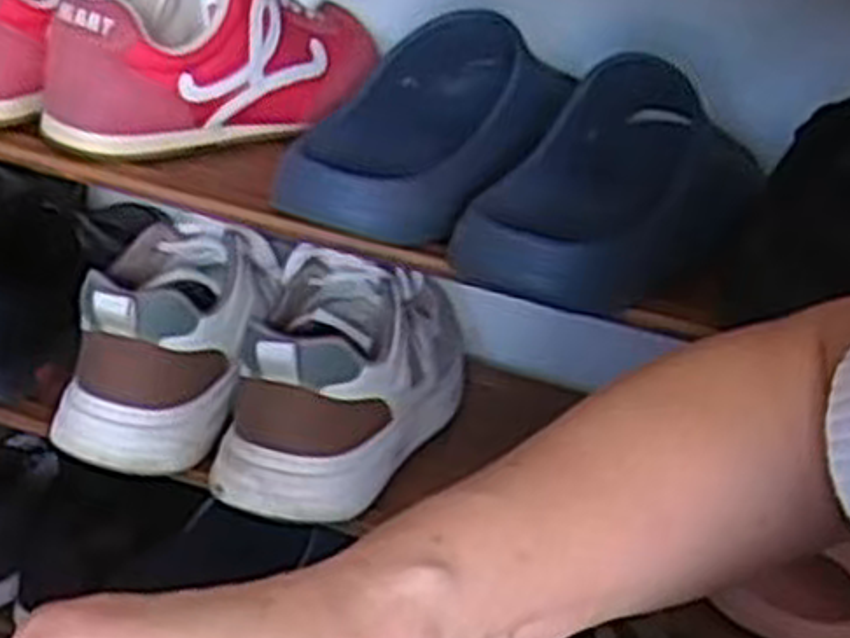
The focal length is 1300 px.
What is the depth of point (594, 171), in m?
0.64
